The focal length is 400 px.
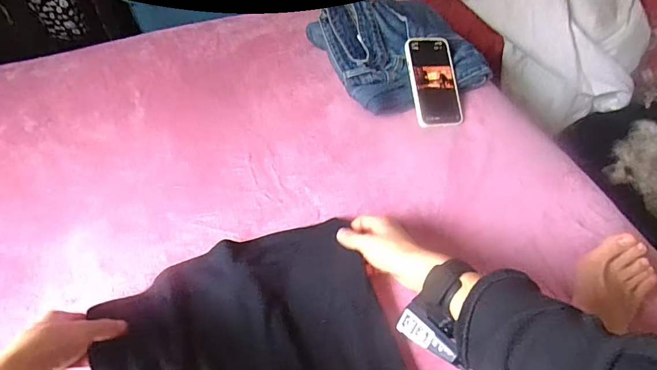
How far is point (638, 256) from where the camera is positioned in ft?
1.65

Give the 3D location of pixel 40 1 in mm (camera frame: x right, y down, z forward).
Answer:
(-668, -425, 933)

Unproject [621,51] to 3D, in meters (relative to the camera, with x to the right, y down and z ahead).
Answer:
(0.747, -0.341, 1.027)

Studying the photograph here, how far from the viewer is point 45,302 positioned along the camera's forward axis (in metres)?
0.47

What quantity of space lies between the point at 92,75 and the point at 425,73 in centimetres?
57.0

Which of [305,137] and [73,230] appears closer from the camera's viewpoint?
[73,230]

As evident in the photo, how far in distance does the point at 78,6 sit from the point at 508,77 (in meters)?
1.13

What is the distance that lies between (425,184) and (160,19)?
2.666 feet

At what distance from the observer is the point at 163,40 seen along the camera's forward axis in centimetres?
74.2

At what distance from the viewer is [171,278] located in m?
0.47

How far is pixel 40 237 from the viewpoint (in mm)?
520

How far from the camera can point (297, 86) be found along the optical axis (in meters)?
0.71

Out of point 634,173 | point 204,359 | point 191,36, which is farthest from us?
point 634,173

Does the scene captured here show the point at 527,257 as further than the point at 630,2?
No

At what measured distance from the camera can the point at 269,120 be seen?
0.66m

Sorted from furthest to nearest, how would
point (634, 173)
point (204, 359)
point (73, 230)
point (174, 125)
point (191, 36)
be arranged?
1. point (634, 173)
2. point (191, 36)
3. point (174, 125)
4. point (73, 230)
5. point (204, 359)

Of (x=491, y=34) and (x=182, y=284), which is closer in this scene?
(x=182, y=284)

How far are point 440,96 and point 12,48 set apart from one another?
1.09 meters

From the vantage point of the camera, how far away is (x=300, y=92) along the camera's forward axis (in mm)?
701

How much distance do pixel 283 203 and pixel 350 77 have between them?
24.9cm

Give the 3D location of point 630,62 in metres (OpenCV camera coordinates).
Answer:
(0.783, -0.318, 1.044)

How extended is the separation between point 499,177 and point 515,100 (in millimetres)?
623

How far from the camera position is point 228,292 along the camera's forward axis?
47.9 centimetres
